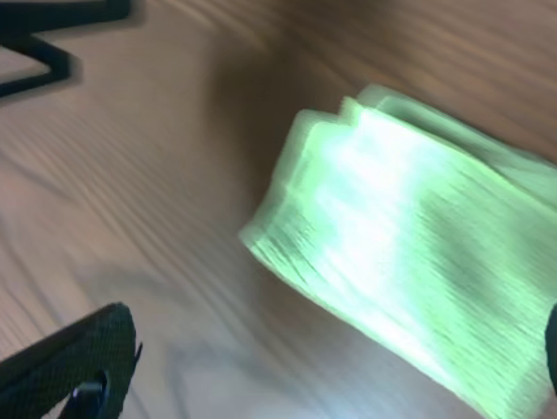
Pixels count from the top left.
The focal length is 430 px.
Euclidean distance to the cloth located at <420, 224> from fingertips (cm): 13
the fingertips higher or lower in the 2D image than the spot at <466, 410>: higher
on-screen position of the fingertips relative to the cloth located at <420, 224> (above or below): below
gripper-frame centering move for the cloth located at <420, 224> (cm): right by 4; down by 4
